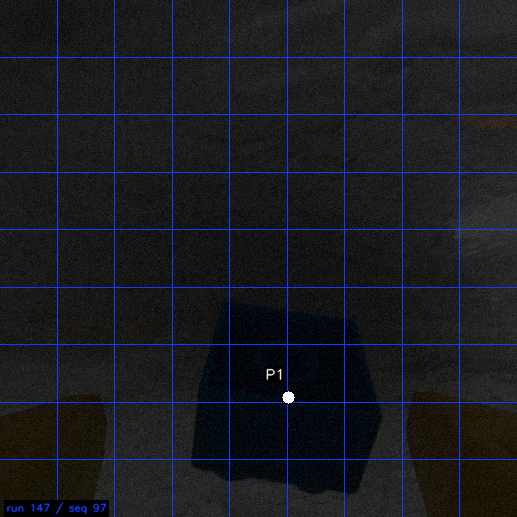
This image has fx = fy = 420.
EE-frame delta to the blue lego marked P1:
Right: 0.006 m, up: 0.015 m, back: 0.010 m.
